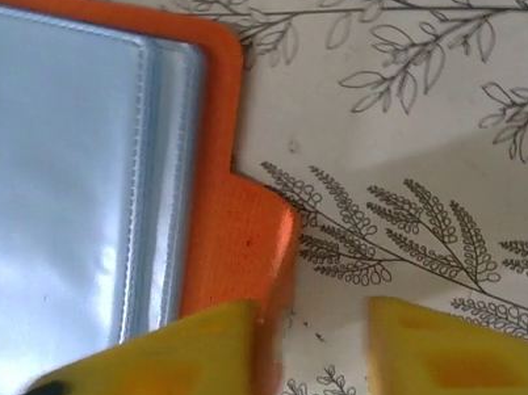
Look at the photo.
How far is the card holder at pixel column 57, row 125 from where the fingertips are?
About 0.066 meters
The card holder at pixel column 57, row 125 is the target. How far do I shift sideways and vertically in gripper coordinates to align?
Left 0.053 meters and up 0.027 meters
